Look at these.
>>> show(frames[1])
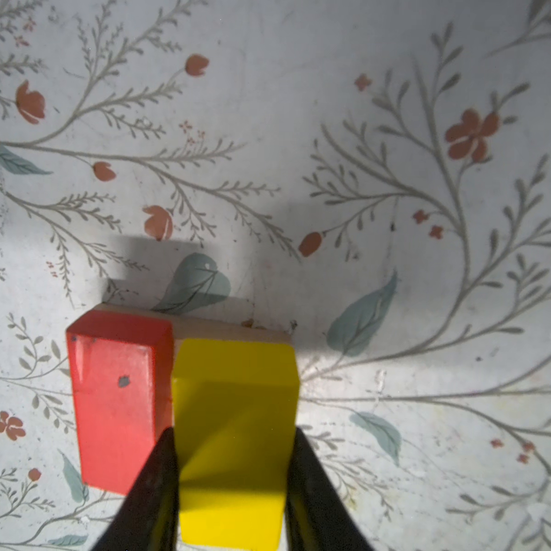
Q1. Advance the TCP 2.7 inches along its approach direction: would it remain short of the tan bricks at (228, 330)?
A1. no

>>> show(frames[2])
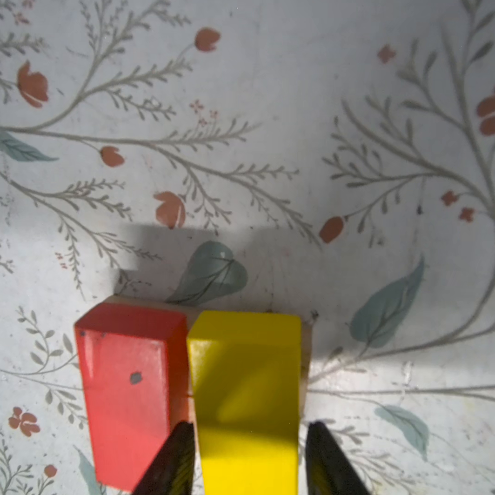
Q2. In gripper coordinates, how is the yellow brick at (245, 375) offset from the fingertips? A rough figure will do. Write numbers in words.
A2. zero inches to the left / one inch up / zero inches back

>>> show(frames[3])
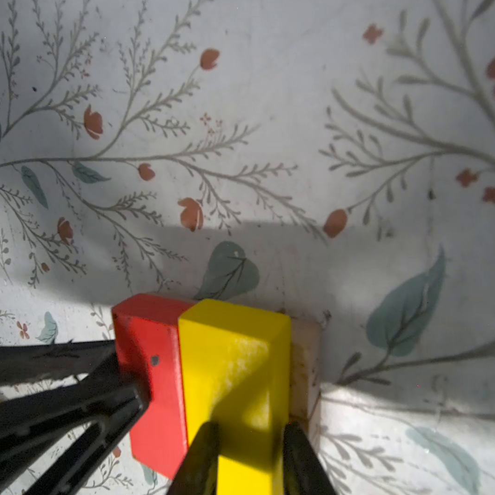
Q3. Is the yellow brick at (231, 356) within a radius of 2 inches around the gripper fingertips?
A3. yes

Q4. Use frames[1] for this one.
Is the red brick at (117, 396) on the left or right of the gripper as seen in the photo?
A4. left

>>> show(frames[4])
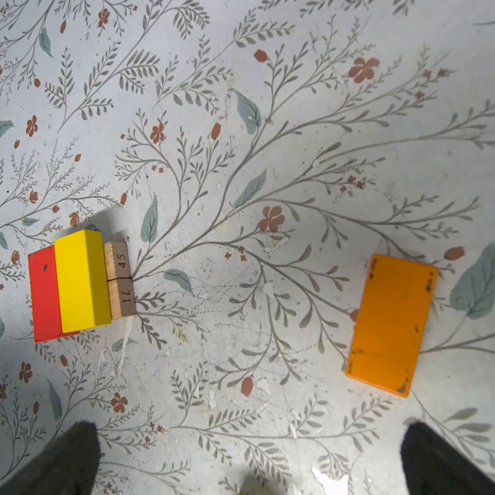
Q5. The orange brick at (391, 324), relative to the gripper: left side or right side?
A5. right

